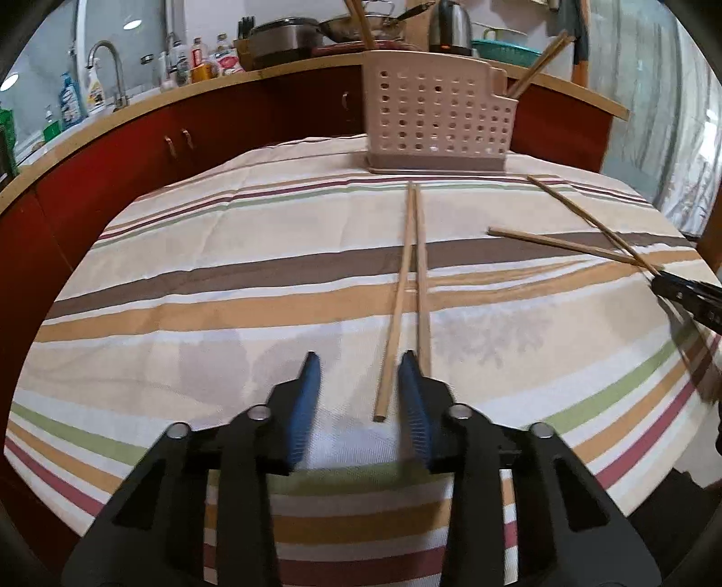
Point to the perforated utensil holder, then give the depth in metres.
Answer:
[438, 122], 0.257 metres

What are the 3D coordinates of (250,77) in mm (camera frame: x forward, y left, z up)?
(658, 364, 700)

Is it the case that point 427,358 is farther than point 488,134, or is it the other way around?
point 488,134

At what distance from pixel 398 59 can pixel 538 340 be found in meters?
0.277

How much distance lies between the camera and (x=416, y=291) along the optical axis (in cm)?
16.5

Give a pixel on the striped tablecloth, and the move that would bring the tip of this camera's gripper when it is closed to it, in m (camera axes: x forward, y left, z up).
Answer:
(181,280), offset (0.051, 0.139, 0.043)

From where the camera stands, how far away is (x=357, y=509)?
84 millimetres

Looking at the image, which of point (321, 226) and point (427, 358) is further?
point (321, 226)

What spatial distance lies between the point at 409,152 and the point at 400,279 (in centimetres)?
18.9

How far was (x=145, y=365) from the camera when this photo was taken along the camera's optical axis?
0.129 metres

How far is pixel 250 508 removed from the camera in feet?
0.146

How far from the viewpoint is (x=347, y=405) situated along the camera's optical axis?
118 mm

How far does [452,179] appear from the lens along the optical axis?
0.287m

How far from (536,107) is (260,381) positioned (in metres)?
0.802

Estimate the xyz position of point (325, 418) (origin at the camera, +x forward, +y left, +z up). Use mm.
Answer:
(113, 16, -56)

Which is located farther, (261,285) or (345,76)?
(345,76)

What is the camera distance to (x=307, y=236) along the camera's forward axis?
212mm

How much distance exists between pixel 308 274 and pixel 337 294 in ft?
0.091

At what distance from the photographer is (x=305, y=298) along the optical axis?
166 millimetres
